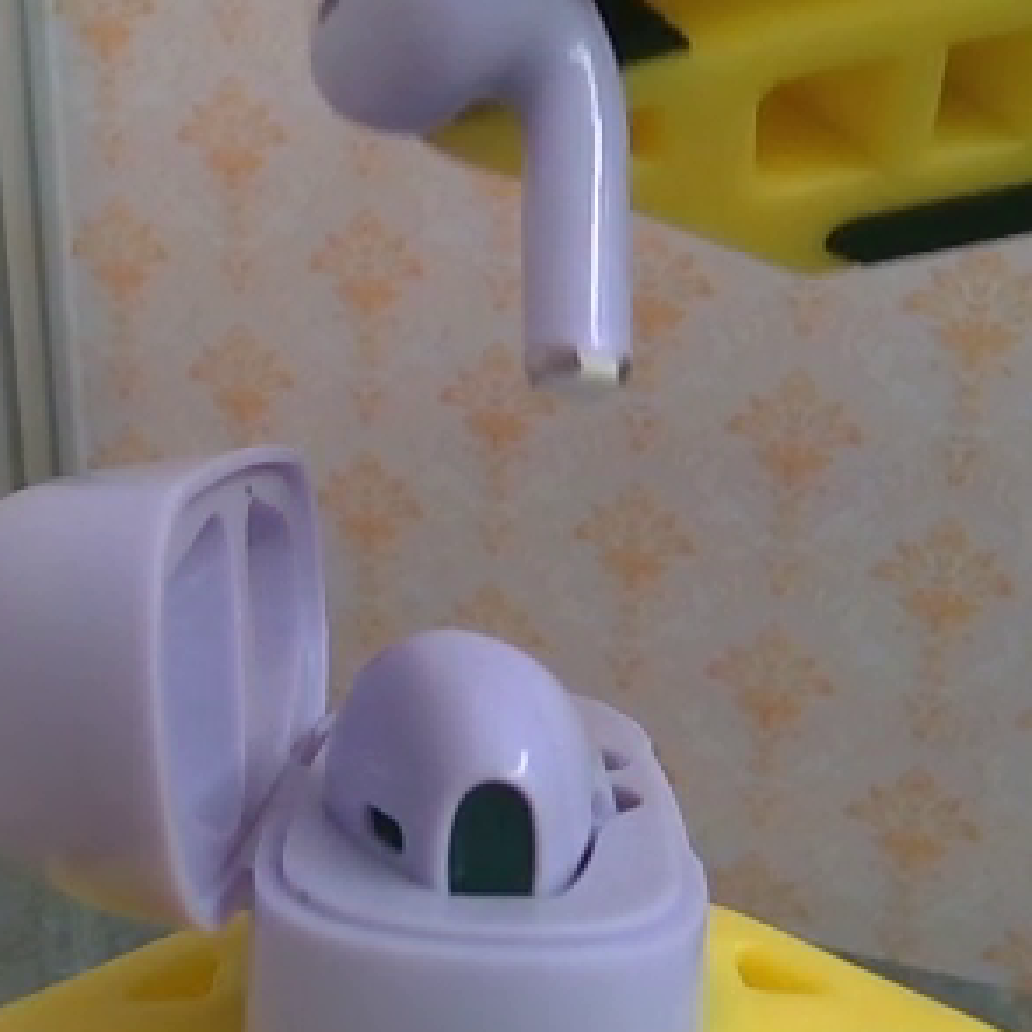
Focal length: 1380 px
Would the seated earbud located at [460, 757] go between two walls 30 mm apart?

Yes

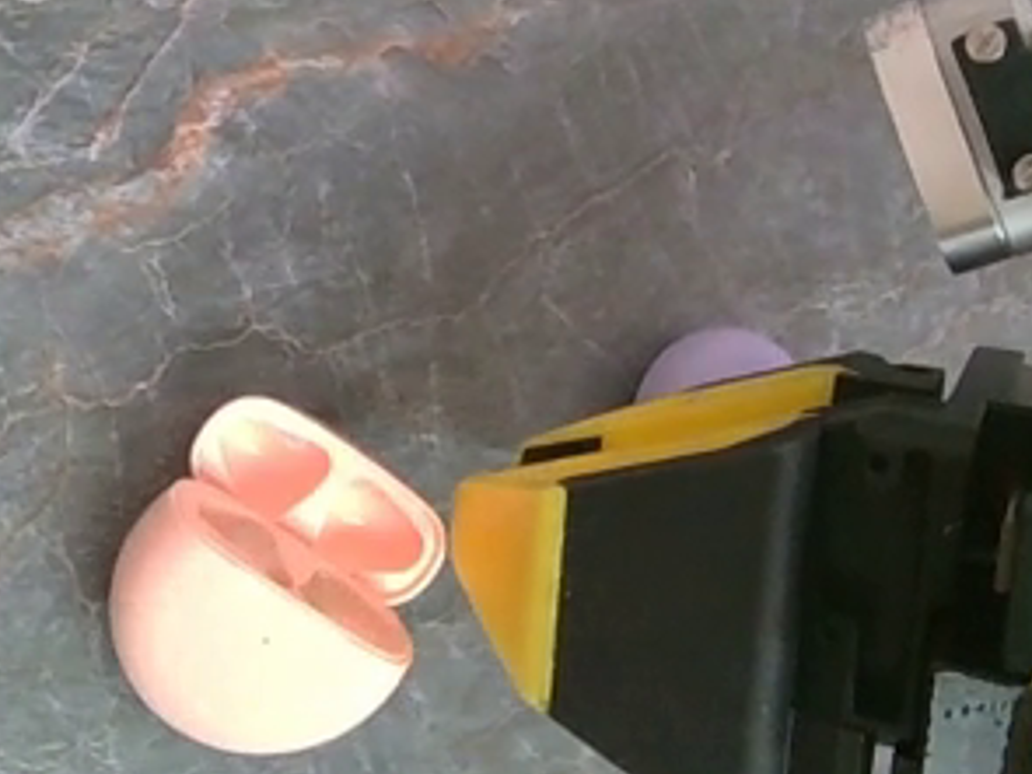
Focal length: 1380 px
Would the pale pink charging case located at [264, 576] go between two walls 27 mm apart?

No

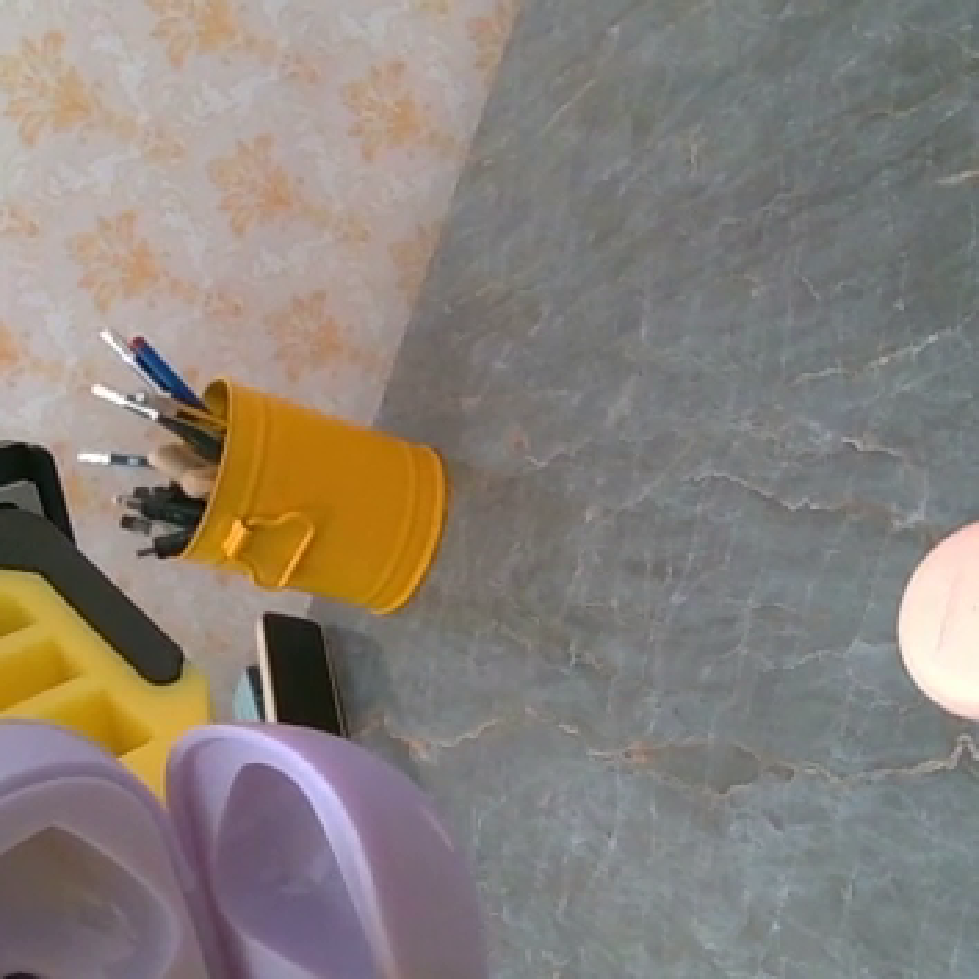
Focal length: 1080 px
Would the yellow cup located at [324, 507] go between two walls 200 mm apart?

Yes

